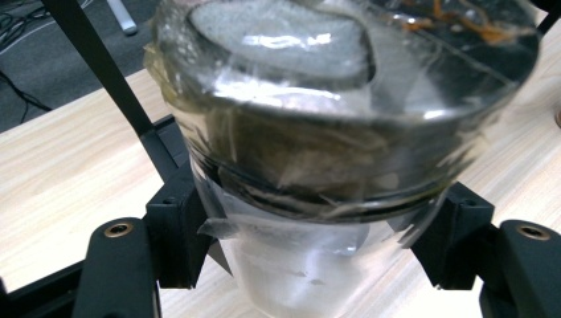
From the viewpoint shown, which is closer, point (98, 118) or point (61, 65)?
point (98, 118)

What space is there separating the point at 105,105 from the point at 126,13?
57.06 inches

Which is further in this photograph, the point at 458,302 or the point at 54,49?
the point at 54,49

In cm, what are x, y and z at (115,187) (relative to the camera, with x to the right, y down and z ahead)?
(-18.3, 3.2, 31.9)

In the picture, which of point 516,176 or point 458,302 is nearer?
point 458,302

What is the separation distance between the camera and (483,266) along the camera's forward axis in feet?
0.236

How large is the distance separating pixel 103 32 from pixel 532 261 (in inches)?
72.96

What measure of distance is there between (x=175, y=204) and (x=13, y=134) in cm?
42.2

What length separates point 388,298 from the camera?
255 millimetres

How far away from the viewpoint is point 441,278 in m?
0.078

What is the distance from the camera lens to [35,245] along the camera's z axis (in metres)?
0.285

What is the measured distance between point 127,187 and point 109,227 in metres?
0.281

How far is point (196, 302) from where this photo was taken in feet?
0.842

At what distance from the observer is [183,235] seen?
0.074m

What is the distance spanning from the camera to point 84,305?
0.158ft

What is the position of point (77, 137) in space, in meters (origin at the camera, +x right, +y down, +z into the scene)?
(-0.252, -0.027, 0.355)

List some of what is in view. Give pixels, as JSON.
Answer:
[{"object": "jar", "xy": [318, 164]}]

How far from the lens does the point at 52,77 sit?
4.279ft
